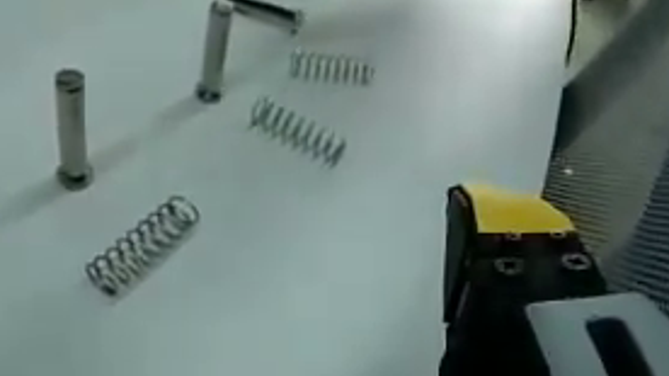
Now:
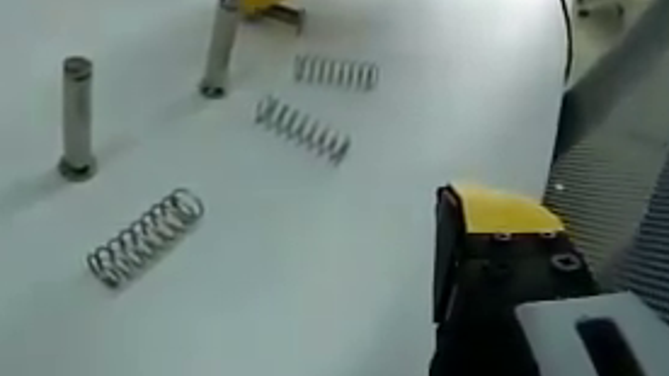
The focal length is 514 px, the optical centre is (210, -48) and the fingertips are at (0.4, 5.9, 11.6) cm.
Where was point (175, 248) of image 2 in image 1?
[172, 255]
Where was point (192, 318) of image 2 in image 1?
[188, 324]
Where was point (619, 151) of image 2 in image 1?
[620, 143]
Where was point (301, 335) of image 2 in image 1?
[295, 338]
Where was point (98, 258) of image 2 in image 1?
[96, 267]
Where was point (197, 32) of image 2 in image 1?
[192, 37]
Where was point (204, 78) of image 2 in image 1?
[200, 83]
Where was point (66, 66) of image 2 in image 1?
[58, 79]
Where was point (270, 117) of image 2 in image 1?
[265, 120]
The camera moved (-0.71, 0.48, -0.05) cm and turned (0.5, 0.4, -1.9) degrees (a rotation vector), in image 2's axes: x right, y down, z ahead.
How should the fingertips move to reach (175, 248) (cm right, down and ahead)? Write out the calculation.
Same point in image 1: (172, 255)
Lens distortion: too large to triangulate
Estimated depth ≈ 18.1 cm
Right of the camera ≈ -1.4 cm
Down from the camera ≈ 11.8 cm
Offset = (right, down, depth) - fingertips = (-1.4, 11.8, 18.1) - (0.4, 5.9, 11.6) = (-1.8, 5.9, 6.5) cm
Between the fingers? no
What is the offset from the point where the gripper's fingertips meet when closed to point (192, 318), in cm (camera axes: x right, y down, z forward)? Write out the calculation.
Same point in image 1: (188, 324)
Lens distortion: too large to triangulate
Estimated depth ≈ 15.1 cm
Right of the camera ≈ -0.6 cm
Down from the camera ≈ 13.2 cm
Offset = (right, down, depth) - fingertips = (-0.6, 13.2, 15.1) - (0.4, 5.9, 11.6) = (-1.0, 7.3, 3.5) cm
Between the fingers? no
